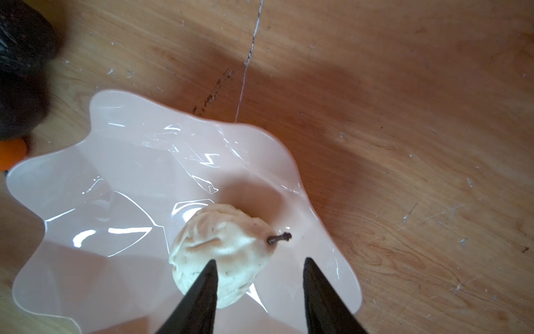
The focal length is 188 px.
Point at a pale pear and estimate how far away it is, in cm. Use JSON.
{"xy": [219, 246], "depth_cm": 11.9}
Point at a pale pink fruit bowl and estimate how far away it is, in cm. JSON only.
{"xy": [58, 173], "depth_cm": 13.6}
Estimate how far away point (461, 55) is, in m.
0.138
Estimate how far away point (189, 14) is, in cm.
15.7
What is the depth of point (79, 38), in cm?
17.4
